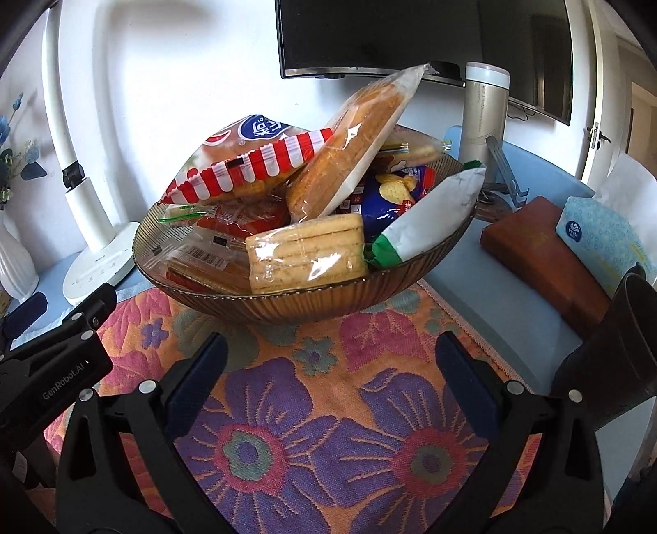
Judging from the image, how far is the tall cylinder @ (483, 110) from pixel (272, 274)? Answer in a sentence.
The 3D distance between the tall cylinder @ (483, 110) and pixel (272, 274) comes to 37.4 cm.
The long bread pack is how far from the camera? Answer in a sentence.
The photo places the long bread pack at a depth of 13.7 cm.
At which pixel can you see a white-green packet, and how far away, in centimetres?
(427, 214), 10.6 cm
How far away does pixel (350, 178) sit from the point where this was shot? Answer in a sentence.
The photo places pixel (350, 178) at a depth of 14.3 cm.
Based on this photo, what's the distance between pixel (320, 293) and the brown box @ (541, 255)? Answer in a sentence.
A string stretched from pixel (320, 293) to the brown box @ (541, 255) would measure 23.5 cm.
